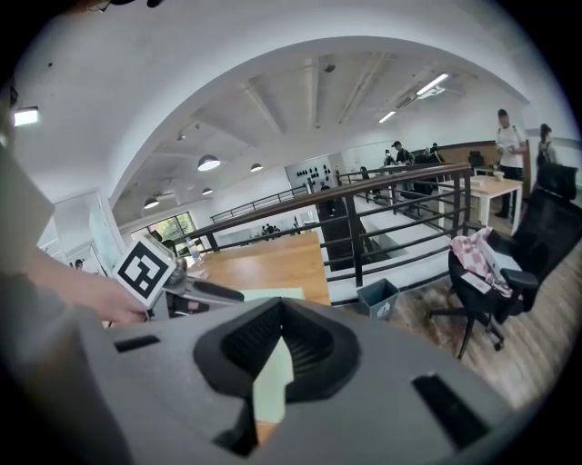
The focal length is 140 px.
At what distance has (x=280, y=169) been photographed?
6.503m

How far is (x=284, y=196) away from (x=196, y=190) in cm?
435.1

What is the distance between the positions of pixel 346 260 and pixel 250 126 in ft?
17.234

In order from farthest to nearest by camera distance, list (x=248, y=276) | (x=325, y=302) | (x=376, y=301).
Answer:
1. (x=376, y=301)
2. (x=248, y=276)
3. (x=325, y=302)

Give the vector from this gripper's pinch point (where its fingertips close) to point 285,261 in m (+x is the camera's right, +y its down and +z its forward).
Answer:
(0.012, 0.096, 0.569)

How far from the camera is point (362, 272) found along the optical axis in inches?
43.58

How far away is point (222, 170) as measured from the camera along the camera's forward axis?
632.7 cm

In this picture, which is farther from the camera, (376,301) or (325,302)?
(376,301)

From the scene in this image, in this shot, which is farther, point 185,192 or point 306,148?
point 306,148

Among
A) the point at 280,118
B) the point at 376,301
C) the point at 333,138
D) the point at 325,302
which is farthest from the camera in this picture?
the point at 333,138

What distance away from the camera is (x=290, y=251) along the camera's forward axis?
29.69 inches

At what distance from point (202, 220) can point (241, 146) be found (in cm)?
451.8

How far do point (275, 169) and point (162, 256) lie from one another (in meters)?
7.125

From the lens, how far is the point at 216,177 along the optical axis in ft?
21.343

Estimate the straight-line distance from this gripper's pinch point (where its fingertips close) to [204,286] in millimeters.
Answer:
176

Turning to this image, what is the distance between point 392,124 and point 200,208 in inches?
427.51

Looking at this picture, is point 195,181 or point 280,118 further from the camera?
point 195,181

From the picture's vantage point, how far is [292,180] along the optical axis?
7094mm

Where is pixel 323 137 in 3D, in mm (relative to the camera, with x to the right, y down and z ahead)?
(1787, -4292, 5431)

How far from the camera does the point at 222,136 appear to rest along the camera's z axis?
3890 mm

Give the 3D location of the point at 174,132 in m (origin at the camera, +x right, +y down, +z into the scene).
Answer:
(-2.857, -2.589, 2.515)

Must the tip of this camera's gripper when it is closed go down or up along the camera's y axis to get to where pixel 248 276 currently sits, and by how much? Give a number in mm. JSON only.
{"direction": "down", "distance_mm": 165}

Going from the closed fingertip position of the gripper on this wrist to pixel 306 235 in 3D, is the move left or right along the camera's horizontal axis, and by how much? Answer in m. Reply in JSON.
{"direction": "right", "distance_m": 0.156}

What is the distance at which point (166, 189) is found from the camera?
14.188ft

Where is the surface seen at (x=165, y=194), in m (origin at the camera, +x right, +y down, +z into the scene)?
(-4.310, -1.330, 3.970)

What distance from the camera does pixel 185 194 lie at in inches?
190.66

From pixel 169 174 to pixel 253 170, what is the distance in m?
3.487
